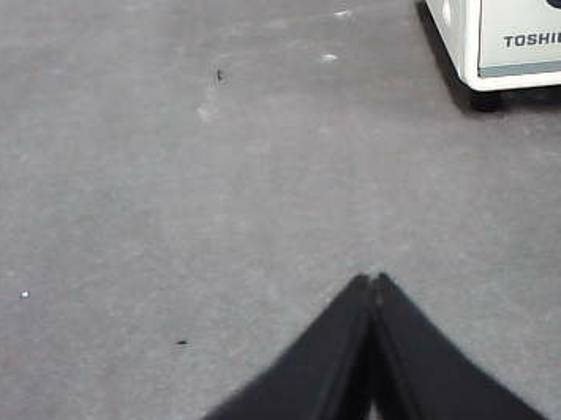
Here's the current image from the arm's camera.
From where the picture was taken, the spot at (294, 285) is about 31.3 centimeters away.
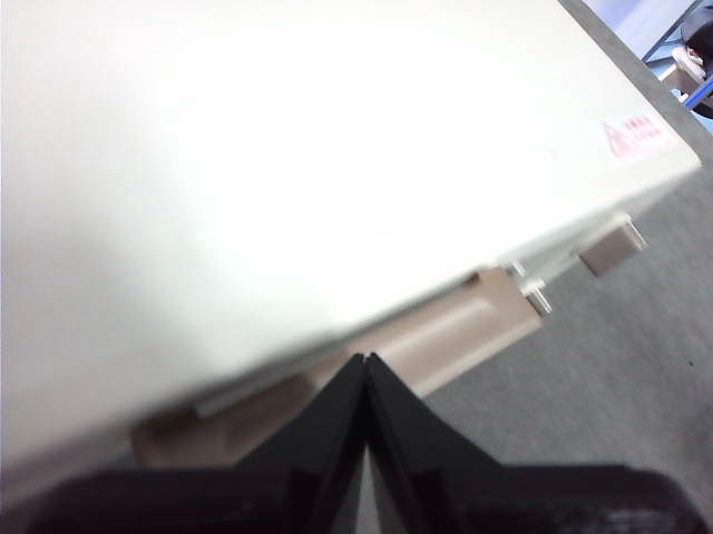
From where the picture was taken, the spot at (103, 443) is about 13.3 centimeters away.
